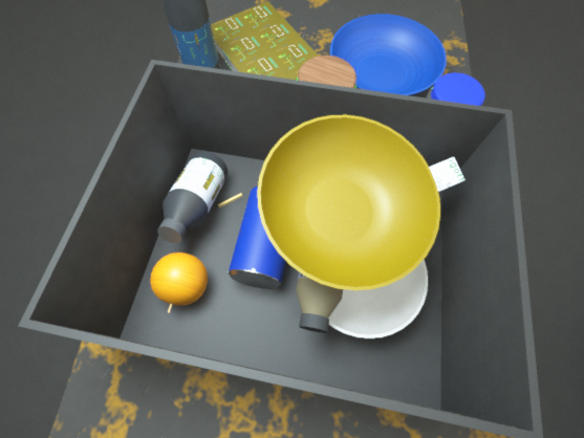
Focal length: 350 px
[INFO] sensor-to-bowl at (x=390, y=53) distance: 62.9 centimetres
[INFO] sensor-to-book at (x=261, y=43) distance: 61.2 centimetres
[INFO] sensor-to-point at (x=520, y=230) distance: 31.5 centimetres
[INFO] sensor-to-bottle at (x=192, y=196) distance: 42.7 centimetres
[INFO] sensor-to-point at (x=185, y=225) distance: 42.2 centimetres
